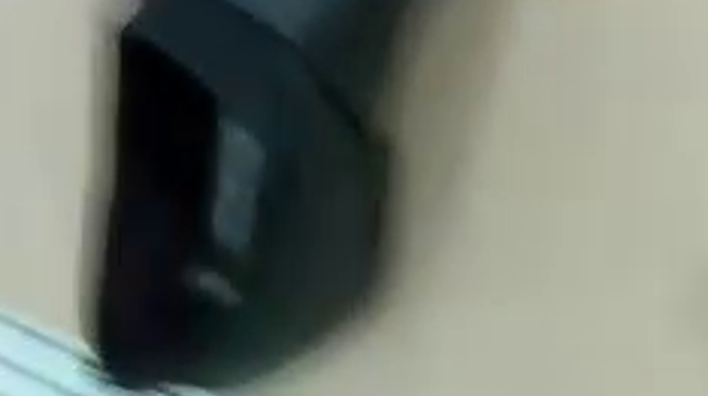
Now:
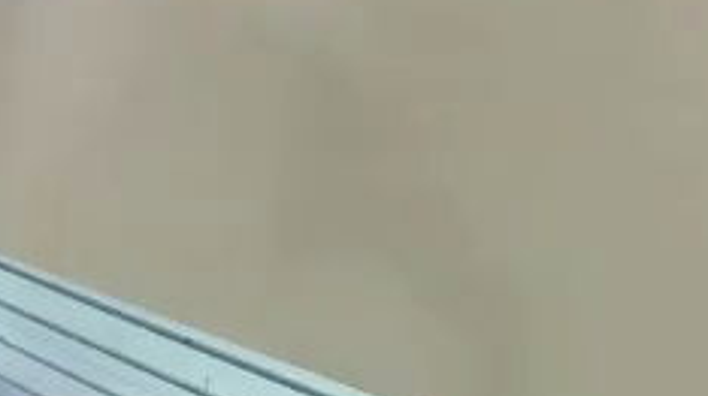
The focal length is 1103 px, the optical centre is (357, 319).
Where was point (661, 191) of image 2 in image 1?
out of view
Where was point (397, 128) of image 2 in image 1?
out of view
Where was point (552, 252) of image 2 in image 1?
out of view
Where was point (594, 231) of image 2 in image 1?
out of view
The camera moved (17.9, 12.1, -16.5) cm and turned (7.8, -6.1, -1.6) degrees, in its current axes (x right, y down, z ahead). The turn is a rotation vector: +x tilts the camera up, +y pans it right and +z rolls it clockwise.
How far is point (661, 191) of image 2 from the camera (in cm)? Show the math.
Match in image 1: out of view, so can't triangulate
Depth ≈ 35.1 cm
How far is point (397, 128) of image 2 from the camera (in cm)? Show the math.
Match in image 1: out of view, so can't triangulate
Depth ≈ 41.0 cm
